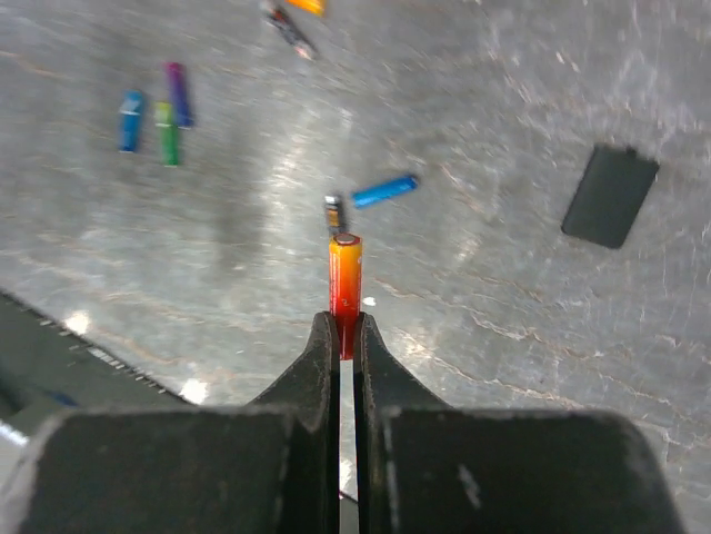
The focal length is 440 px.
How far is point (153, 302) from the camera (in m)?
0.340
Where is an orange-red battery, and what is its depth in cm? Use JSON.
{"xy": [346, 284], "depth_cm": 14.1}
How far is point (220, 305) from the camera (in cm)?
33.0
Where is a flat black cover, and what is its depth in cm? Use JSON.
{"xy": [610, 196], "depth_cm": 26.4}
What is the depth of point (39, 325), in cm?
36.2
